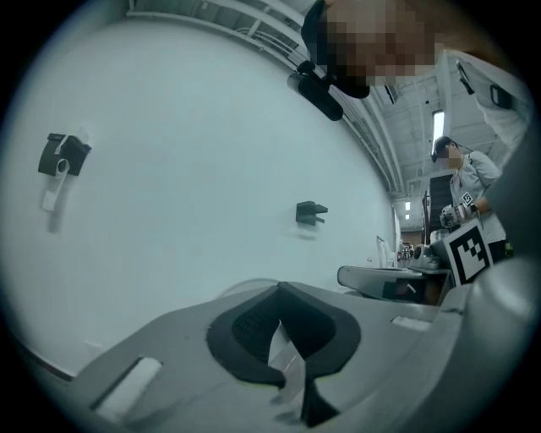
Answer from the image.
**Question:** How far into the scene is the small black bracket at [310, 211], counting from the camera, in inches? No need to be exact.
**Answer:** 25 inches

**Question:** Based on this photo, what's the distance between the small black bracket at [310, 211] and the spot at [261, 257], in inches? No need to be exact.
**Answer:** 13 inches

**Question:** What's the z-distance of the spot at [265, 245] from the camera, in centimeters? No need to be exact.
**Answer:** 53 centimeters

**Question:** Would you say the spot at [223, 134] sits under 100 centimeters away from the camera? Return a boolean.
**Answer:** true

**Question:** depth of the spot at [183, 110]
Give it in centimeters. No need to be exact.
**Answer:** 37 centimeters

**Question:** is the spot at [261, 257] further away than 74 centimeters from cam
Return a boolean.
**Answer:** false

